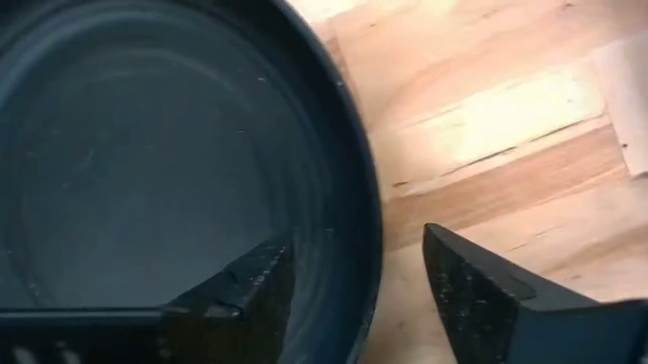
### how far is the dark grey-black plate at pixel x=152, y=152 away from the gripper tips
0.093 m.

